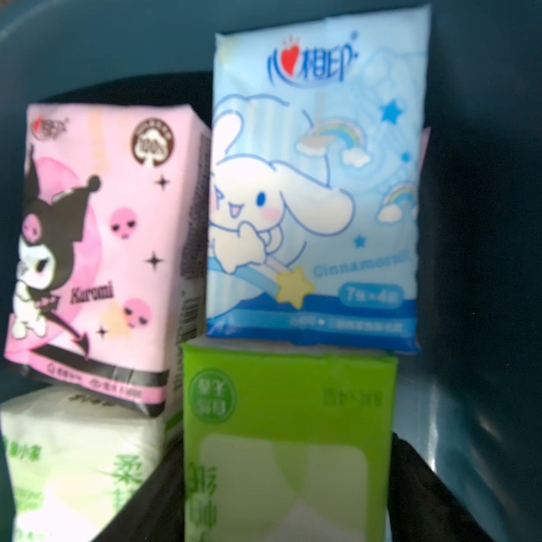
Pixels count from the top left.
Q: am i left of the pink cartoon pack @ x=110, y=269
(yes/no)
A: No.
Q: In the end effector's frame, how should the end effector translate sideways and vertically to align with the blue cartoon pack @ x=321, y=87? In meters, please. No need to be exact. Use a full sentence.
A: The sideways and vertical offset from the gripper's axis to the blue cartoon pack @ x=321, y=87 is 0.01 meters right and 0.09 meters up.
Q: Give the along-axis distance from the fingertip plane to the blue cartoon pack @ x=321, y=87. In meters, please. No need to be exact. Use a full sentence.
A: For the fingertips to be even with the blue cartoon pack @ x=321, y=87, the arm must advance 0.02 meters.
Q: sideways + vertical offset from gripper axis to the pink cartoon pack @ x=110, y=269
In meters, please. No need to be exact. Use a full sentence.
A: To center the pink cartoon pack @ x=110, y=269 on the tool axis, the gripper moves 0.05 meters left and 0.05 meters up.
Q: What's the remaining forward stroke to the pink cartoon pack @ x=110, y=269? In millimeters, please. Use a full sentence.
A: Projected onto the approach axis, the distance from the fingertips to the pink cartoon pack @ x=110, y=269 comes to 8 millimeters.
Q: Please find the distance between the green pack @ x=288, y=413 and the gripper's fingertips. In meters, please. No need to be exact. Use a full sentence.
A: The gap between the jaw tips and the green pack @ x=288, y=413 is about 0.03 meters.
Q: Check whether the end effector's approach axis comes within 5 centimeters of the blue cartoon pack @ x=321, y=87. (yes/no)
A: No.
